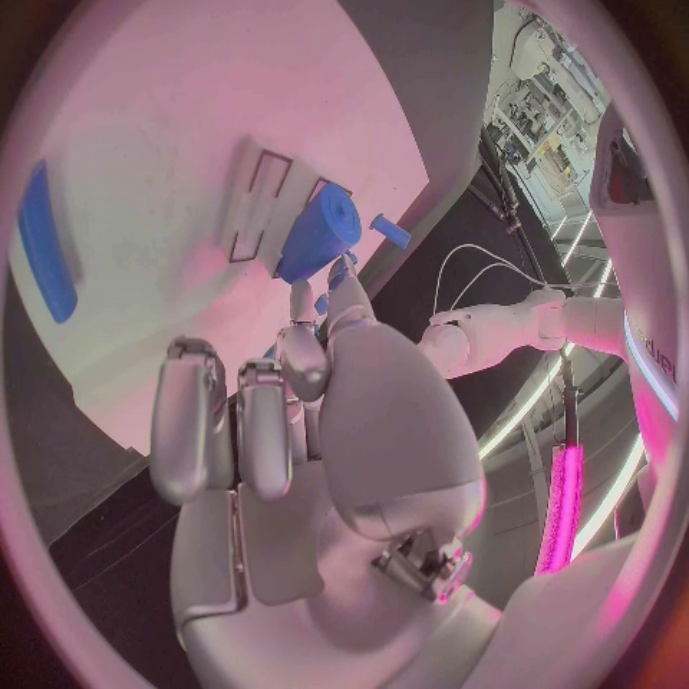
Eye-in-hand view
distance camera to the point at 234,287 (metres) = 0.137
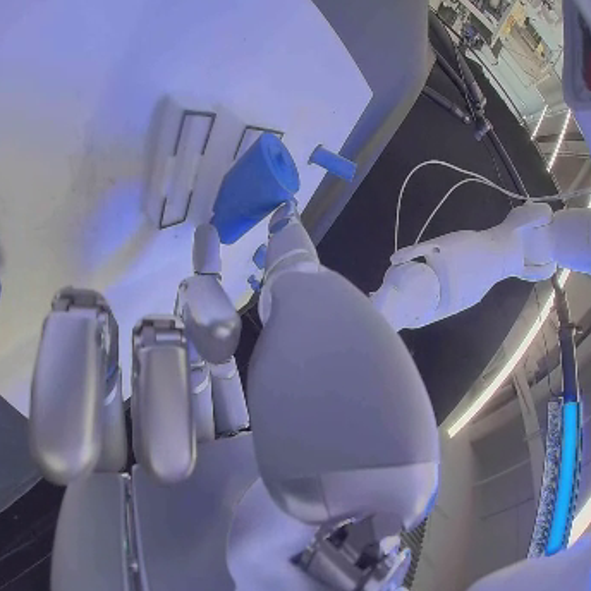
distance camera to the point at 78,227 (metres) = 0.074
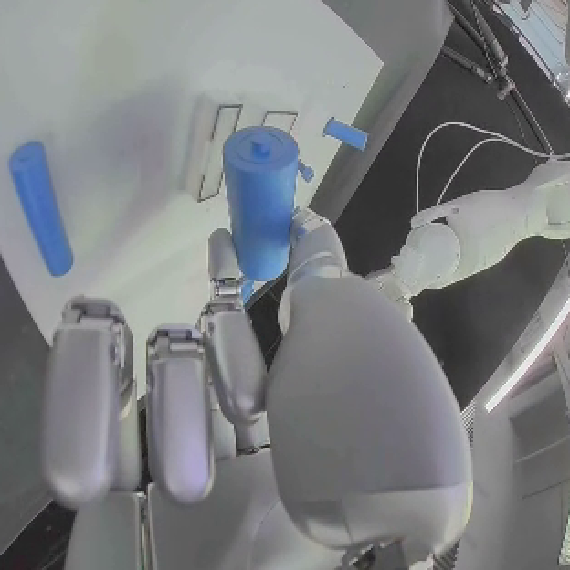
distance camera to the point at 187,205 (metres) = 0.164
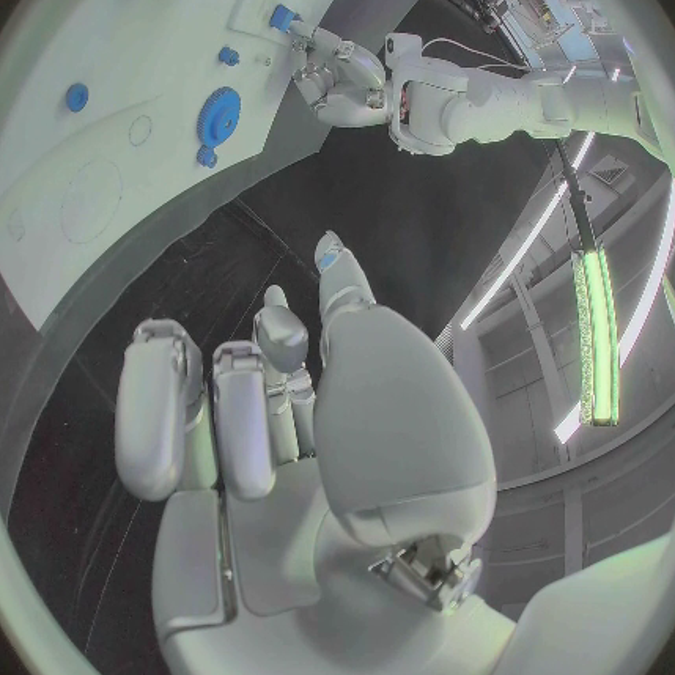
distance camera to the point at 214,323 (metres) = 0.722
